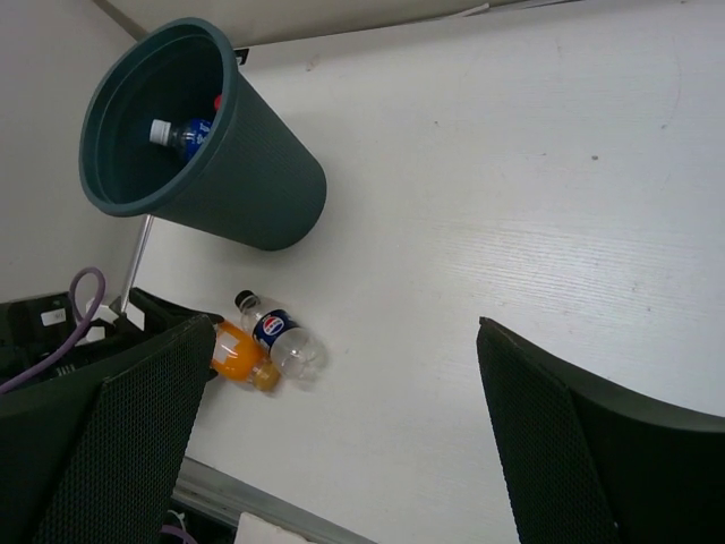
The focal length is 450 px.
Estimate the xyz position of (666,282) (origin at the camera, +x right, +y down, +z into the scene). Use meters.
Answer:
(0.304, 0.004, 0.440)

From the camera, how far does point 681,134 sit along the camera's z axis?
0.47 meters

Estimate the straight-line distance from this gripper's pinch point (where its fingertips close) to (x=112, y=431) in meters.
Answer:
0.08

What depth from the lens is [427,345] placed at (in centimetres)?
53.1

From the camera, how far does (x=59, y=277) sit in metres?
0.76

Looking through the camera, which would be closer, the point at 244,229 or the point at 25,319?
the point at 25,319

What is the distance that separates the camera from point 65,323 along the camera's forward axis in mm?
479

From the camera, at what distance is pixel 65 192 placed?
29.49 inches

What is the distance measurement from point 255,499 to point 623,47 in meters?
0.72

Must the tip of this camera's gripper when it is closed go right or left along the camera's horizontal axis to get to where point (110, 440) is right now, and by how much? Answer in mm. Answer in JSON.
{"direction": "left", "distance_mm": 46}

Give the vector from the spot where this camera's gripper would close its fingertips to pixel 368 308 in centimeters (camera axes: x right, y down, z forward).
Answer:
(1.4, 2.2, 42.8)

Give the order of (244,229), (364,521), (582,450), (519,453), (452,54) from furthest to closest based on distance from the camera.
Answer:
(452,54) → (244,229) → (364,521) → (519,453) → (582,450)

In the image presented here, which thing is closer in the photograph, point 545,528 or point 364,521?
point 545,528

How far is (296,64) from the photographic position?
2.446 ft

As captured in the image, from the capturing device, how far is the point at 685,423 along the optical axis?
0.218ft

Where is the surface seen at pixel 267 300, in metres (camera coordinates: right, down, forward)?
(-0.136, 0.032, 0.638)

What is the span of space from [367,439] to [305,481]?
0.10 metres

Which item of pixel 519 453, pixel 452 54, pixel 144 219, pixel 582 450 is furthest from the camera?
pixel 144 219

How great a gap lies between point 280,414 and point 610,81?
0.58m

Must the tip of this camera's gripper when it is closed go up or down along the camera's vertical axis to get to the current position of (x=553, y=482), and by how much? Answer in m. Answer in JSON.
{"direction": "down", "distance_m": 0.026}

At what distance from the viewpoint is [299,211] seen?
1.981 ft

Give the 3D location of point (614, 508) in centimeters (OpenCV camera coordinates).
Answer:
(4.0, 3.6, 6.9)

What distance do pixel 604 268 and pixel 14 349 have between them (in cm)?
61.5

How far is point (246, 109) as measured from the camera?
458 mm

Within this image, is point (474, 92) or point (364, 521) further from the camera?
point (474, 92)

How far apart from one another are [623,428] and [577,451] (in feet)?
0.05

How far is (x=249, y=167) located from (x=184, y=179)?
0.269 ft
